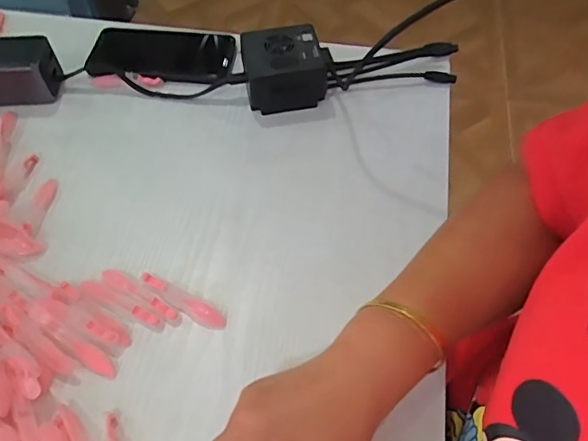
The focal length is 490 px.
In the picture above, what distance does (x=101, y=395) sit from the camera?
0.35 meters

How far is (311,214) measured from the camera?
441 millimetres

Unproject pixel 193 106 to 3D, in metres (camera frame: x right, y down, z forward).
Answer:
(-0.104, -0.118, 0.508)

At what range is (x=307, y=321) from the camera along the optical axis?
388mm

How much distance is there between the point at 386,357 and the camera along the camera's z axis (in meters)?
0.29

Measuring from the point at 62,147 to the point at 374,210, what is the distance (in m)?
0.31

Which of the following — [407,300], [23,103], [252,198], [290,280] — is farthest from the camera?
[23,103]

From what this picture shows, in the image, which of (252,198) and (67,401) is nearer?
(67,401)

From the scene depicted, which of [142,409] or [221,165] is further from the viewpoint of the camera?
[221,165]

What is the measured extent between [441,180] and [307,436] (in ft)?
0.92

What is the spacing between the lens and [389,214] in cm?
43.8

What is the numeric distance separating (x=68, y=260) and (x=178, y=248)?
0.299ft

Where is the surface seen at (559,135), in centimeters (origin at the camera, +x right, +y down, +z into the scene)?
(16.3, -5.2, 30.9)

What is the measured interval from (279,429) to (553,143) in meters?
0.24

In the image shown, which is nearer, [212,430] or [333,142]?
[212,430]

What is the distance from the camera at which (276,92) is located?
485 mm

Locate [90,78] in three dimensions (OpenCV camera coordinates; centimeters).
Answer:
(-22.0, -15.3, 52.7)

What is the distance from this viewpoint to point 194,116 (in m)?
0.50

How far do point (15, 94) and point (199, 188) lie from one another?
0.742 ft

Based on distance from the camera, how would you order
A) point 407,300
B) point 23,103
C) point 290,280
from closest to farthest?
point 407,300 < point 290,280 < point 23,103

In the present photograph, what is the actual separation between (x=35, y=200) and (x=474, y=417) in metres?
0.40

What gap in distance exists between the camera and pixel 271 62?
1.553 ft

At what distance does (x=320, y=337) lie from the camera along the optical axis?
0.38m
